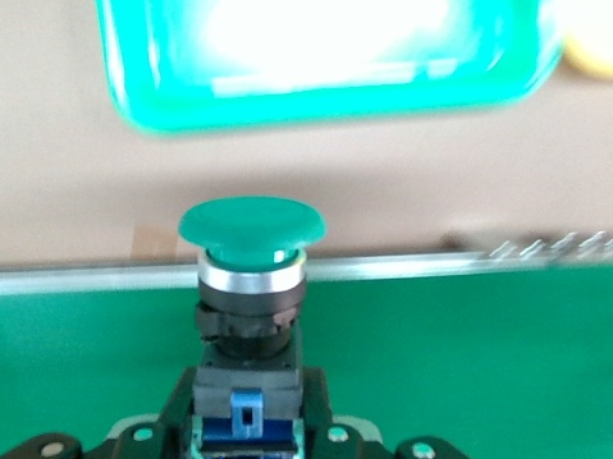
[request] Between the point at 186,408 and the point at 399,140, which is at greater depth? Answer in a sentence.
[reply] I'd go with the point at 399,140.
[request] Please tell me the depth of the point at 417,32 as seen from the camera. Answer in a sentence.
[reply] The camera is 29.3 cm from the point at 417,32.
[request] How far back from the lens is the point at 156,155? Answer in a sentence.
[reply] Its depth is about 31.0 cm.
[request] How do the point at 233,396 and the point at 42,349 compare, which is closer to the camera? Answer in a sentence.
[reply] It looks like the point at 233,396 is nearer.
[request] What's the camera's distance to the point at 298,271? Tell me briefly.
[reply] About 12.9 cm from the camera.
